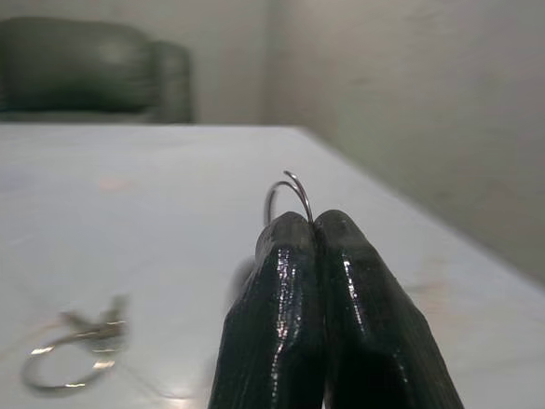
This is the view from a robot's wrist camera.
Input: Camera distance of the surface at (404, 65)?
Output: 0.871 m
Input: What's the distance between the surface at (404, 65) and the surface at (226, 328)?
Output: 0.930 m
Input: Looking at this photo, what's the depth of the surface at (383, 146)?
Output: 0.957 m
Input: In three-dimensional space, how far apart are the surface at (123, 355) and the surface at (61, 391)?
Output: 0.032 m
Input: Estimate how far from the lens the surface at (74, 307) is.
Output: 0.241 m
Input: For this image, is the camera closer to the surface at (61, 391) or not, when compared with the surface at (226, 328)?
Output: no
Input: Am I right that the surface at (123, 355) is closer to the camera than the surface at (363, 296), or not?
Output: no
